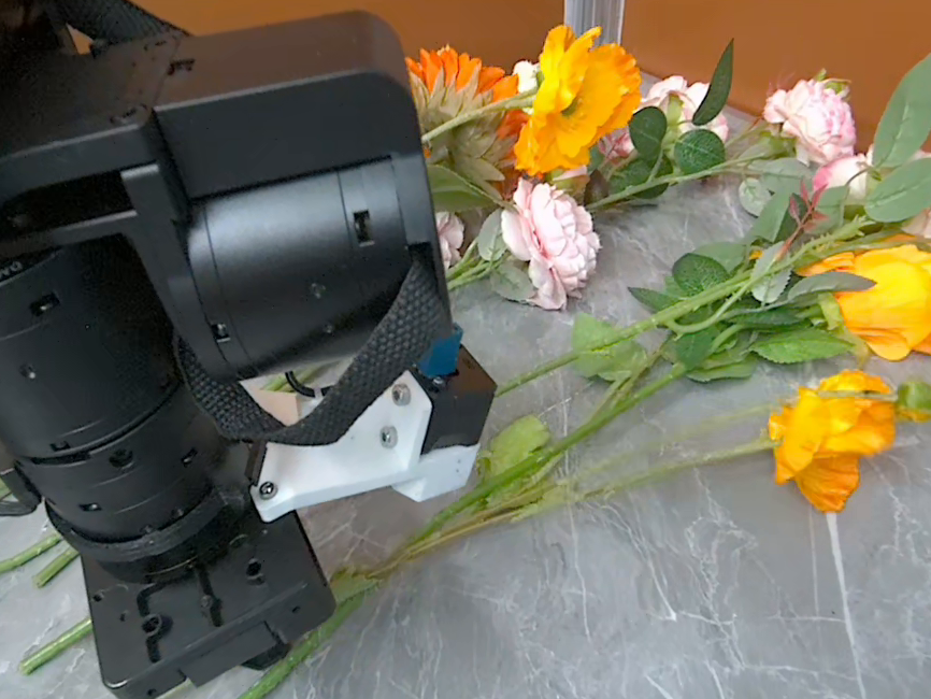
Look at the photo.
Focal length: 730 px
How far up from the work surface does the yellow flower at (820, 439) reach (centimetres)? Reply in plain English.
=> In this pose, the height of the yellow flower at (820, 439) is 4.1 centimeters.
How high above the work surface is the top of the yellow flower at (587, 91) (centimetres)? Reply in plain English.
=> The top of the yellow flower at (587, 91) is 15.6 centimeters above the work surface.
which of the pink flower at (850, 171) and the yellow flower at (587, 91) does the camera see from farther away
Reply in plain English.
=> Between the pink flower at (850, 171) and the yellow flower at (587, 91), the more distant from the lens is the pink flower.
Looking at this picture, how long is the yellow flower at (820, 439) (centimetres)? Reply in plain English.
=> Along its longest axis, the yellow flower at (820, 439) measures 5.7 centimeters.
